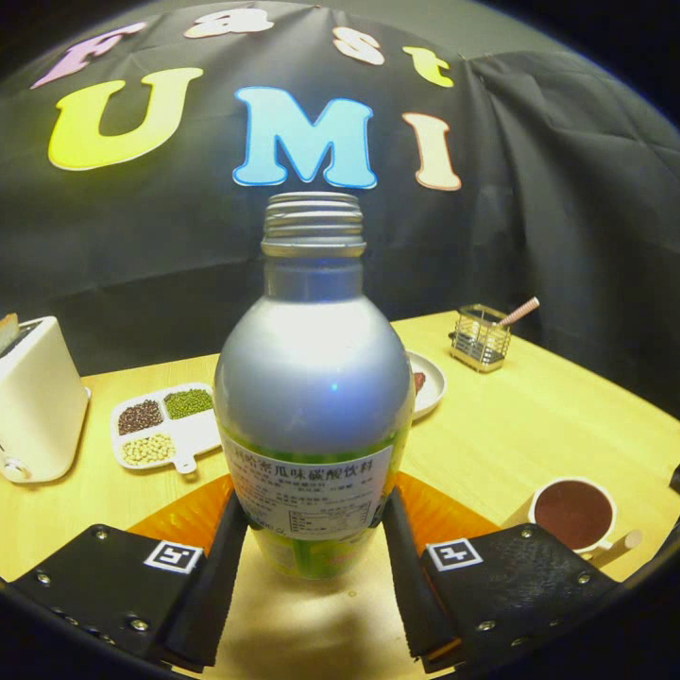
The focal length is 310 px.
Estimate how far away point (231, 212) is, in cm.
53.3
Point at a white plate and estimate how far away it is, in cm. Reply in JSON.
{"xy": [431, 393], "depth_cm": 40.8}
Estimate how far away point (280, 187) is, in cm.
55.7
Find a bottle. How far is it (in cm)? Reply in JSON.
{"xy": [313, 371], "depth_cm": 7.4}
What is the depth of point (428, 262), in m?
0.806
